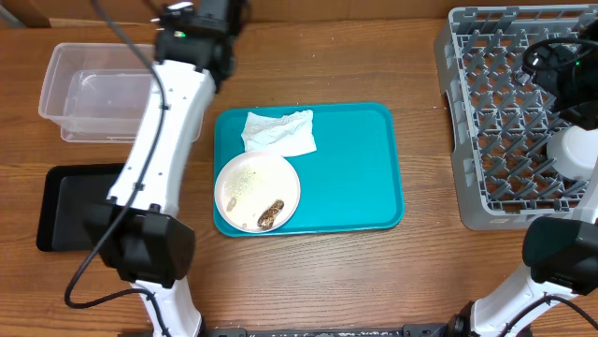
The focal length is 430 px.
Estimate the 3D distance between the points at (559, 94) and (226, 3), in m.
0.484
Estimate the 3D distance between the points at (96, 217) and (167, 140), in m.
0.108
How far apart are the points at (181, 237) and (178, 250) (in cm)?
1.5
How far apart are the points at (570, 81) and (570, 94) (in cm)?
2.1
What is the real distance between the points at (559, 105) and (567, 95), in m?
0.027
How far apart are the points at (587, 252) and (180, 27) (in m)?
0.513
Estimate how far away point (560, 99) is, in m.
0.612
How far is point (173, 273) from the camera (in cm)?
48.9
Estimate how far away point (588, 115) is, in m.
0.607
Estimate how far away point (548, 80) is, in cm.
60.8
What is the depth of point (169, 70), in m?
0.497
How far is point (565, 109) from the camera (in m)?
0.624
